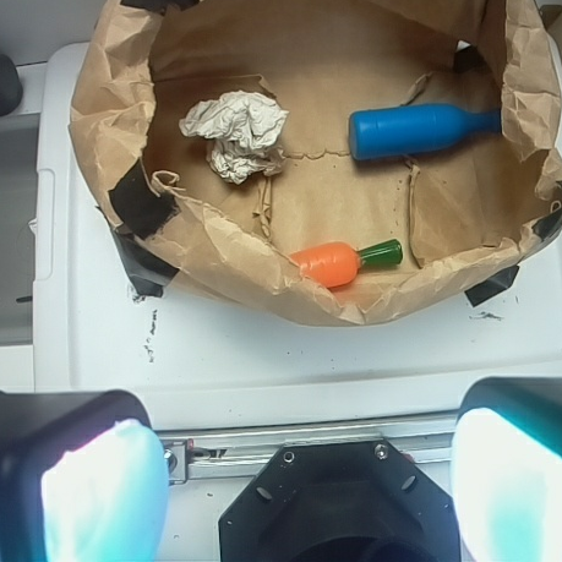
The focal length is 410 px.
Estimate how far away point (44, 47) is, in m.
0.30
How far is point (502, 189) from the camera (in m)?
0.29
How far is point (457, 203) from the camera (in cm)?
29.5
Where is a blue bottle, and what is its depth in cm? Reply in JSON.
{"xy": [413, 127], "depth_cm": 26.8}
